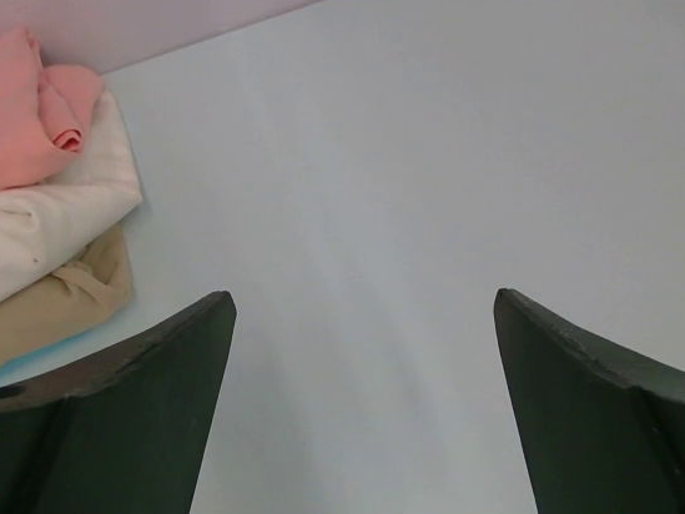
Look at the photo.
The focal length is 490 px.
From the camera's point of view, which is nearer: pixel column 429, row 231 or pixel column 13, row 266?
pixel column 13, row 266

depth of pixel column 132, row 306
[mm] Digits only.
374

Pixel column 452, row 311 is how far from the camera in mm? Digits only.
345

